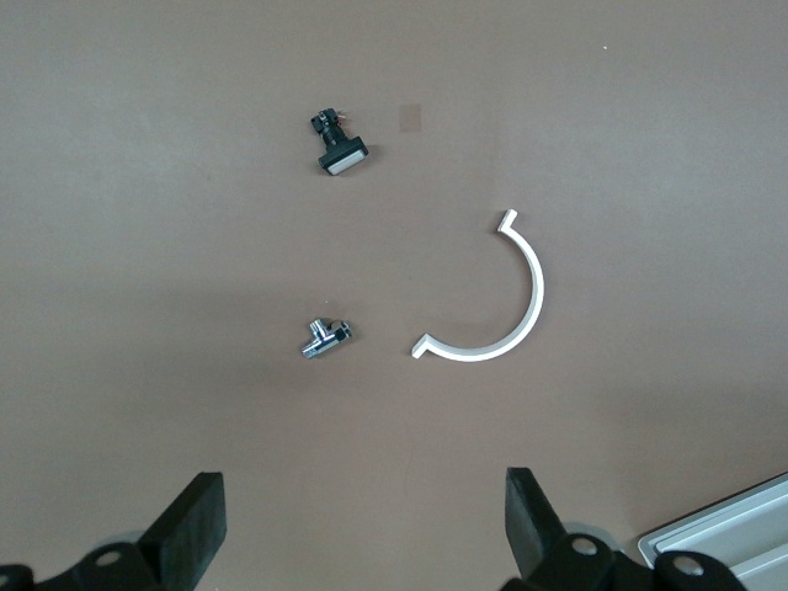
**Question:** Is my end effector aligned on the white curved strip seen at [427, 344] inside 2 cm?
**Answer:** no

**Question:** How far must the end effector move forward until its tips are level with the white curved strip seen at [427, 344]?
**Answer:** about 37.1 cm

